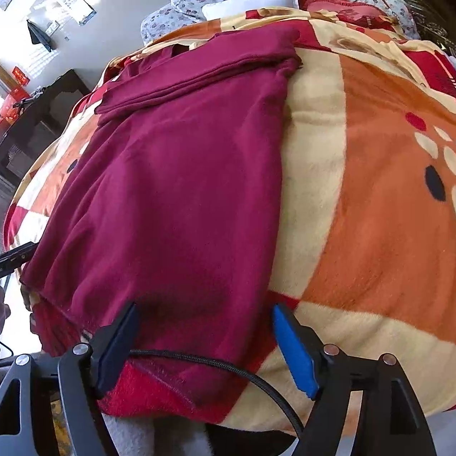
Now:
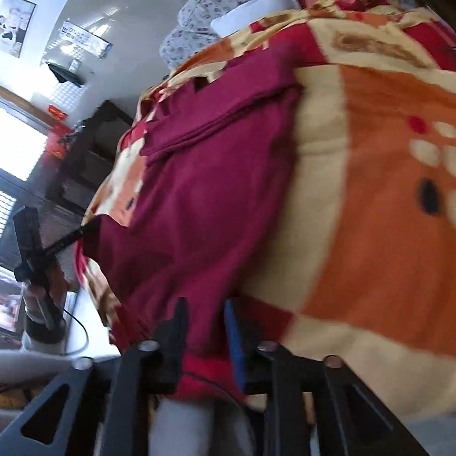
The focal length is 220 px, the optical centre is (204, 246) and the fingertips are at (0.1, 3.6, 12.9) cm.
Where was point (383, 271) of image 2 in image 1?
[398, 251]
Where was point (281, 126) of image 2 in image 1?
[275, 89]
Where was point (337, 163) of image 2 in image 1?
[337, 134]
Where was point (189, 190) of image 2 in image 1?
[147, 146]
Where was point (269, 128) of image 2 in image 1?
[260, 90]
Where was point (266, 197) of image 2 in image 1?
[255, 152]
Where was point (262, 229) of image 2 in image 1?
[245, 189]
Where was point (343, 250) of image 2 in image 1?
[351, 224]
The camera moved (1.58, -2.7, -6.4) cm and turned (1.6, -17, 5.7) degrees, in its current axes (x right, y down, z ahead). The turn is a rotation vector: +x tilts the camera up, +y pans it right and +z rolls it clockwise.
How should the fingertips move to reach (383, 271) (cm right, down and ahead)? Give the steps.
In image 1: (398, 251)
Lens distortion: too large to triangulate
Depth ≈ 12.2 cm
Right of the camera ≈ 13.2 cm
Down from the camera ≈ 1.9 cm
From the fingertips = (right, down, depth) - fingertips = (13.2, 1.9, 12.2) - (0.1, 3.6, 12.9) = (13.1, -1.7, -0.7) cm
Between the fingers? no
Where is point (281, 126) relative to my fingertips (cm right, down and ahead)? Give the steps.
In image 1: (275, 89)
Lens distortion: too large to triangulate
Depth ≈ 21.8 cm
Right of the camera ≈ 8.9 cm
Down from the camera ≈ -14.0 cm
From the fingertips = (right, down, depth) - fingertips = (8.9, -14.0, 21.8) - (0.1, 3.6, 12.9) = (8.8, -17.6, 8.9) cm
Between the fingers? no
